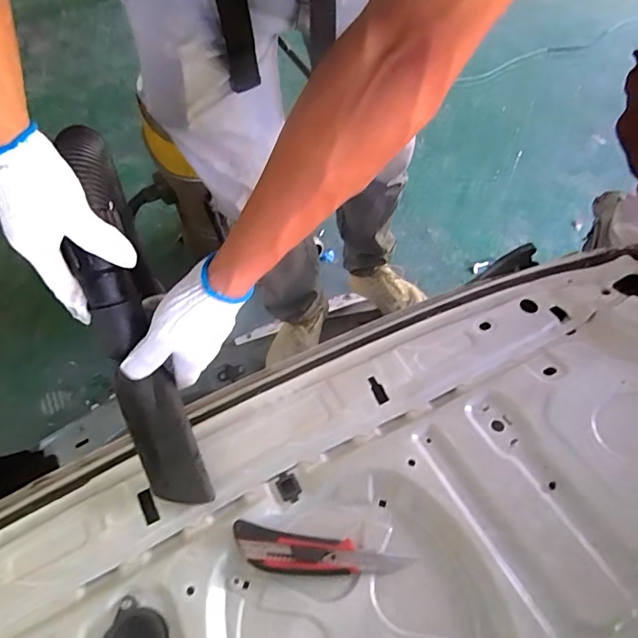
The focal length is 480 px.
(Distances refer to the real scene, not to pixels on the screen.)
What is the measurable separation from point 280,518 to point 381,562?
0.116m

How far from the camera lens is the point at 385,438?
1.870 ft

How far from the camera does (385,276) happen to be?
106.5cm

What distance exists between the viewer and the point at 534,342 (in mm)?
628

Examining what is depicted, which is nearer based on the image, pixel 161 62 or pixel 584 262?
pixel 161 62

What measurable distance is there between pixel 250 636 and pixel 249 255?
0.369m

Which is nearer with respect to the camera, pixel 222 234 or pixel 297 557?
pixel 297 557

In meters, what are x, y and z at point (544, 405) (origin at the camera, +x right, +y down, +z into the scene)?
(0.261, 0.100, 0.555)

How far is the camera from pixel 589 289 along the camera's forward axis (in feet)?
2.182

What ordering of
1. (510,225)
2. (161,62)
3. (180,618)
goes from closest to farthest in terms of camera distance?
(180,618) → (161,62) → (510,225)

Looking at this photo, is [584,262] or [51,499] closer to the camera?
[51,499]

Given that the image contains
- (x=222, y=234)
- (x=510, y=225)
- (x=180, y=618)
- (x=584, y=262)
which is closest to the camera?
(x=180, y=618)

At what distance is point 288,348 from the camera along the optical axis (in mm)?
1054

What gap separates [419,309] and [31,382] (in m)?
2.037

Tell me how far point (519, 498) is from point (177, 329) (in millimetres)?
386

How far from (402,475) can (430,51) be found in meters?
0.417

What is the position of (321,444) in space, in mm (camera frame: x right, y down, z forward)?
(3, 150, 574)

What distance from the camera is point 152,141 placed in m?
1.554

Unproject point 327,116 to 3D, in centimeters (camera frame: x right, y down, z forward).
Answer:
(0.6, -14.5, 34.3)

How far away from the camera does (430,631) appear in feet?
1.495

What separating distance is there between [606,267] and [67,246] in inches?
26.74

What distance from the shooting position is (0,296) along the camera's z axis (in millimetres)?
2466

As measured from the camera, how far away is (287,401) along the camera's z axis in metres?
0.601
